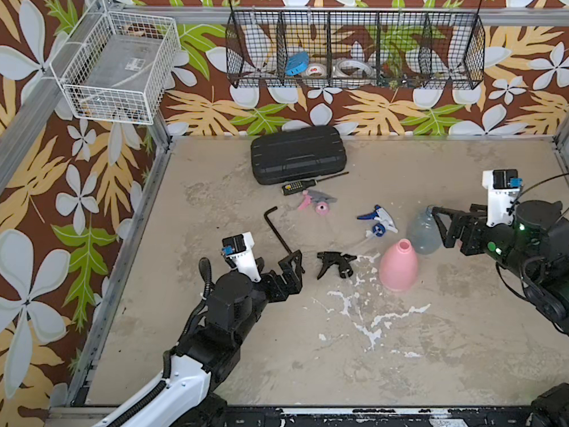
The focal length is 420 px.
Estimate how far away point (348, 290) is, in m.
0.922
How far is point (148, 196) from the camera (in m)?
1.151
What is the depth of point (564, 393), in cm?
68.0
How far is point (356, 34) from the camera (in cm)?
98.1
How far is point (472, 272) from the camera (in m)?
0.965
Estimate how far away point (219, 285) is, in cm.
64.5
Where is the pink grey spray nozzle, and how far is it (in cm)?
(322, 201), 106.9 cm
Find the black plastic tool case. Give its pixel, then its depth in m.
(303, 153), 1.114 m
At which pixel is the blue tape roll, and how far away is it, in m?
(295, 62), 0.989 m
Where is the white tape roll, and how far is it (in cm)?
(354, 67), 100.5 cm
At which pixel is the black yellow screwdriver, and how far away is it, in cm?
(297, 186), 109.7 cm
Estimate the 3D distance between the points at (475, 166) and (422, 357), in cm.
55.9
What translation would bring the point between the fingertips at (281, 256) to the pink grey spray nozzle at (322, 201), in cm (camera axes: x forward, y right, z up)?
22.5, 7.1, 9.9
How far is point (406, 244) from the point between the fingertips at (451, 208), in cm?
14.1
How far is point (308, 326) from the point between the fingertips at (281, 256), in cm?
18.1
